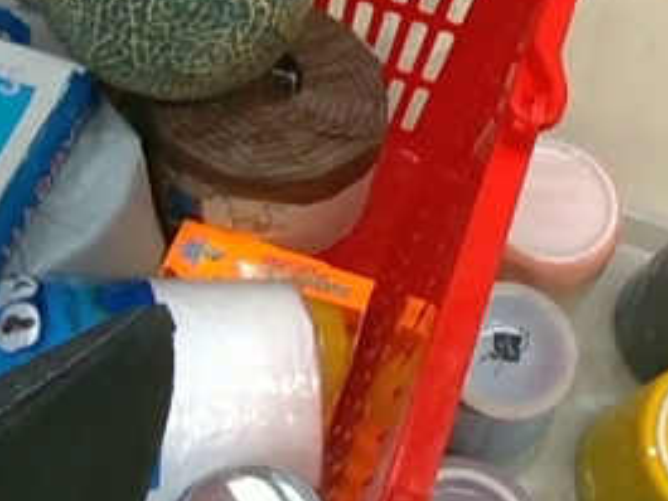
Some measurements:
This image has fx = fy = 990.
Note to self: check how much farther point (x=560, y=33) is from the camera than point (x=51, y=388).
About 231 millimetres.
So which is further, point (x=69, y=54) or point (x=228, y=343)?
Point (x=69, y=54).
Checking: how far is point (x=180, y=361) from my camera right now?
About 368 millimetres.
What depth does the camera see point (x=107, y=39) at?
About 396 millimetres.
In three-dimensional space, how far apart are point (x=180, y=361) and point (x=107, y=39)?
About 129 millimetres.
